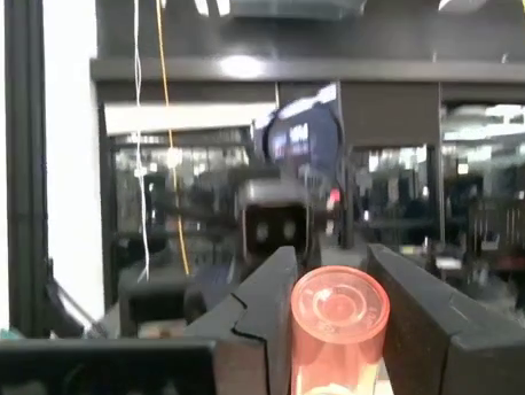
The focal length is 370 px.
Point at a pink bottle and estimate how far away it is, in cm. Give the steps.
Pixel: (341, 303)
Edges: (294, 334), (384, 334)
Size in pixels = 384 − 294 = 90 px
Real size ≈ 1.9 cm
Distance = focal length × real size / size in pixels = 370 × 1.9 / 90 = 7.8 cm
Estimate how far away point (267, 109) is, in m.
3.435
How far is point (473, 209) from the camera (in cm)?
202.6
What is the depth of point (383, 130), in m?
3.523
